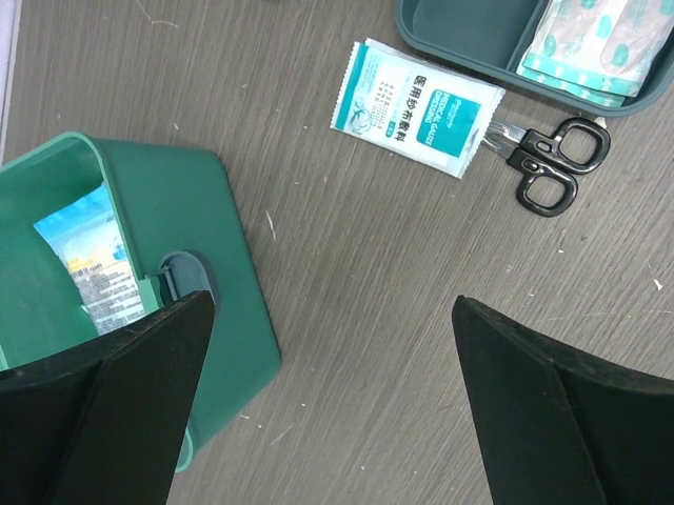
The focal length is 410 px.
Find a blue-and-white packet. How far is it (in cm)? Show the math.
Position in the image: (403, 104)
Edges: (344, 79), (483, 134)
Apparent size = √((483 − 344)² + (134 − 79)²) = 149 px
Physical size ≈ 10.3 cm
Distance = focal length × physical size ÷ apparent size = 410 × 10.3 ÷ 149 = 28.3 cm
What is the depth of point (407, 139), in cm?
28.2
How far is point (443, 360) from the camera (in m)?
0.31
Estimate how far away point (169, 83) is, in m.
0.35
